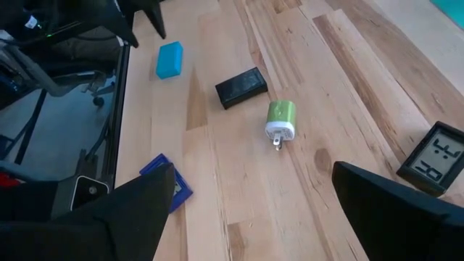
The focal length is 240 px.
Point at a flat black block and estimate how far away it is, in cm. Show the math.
Location: (241, 86)
Endpoints: (219, 97), (263, 78)
Apparent size = sqrt((263 - 219)^2 + (97 - 78)^2) = 48 px
Real size: about 6.1 cm
Distance from the camera = focal length * real size / apparent size = 240 * 6.1 / 48 = 30.5 cm
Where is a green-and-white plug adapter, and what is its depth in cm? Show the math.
Location: (280, 119)
Endpoints: (280, 100), (280, 148)
Apparent size = 148 - 100 = 48 px
Real size: about 5.3 cm
Distance from the camera = focal length * real size / apparent size = 240 * 5.3 / 48 = 26.5 cm
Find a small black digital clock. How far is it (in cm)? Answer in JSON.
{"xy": [431, 159], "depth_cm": 20.5}
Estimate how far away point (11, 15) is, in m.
0.497
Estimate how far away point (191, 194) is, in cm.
26.3
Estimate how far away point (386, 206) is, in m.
0.074
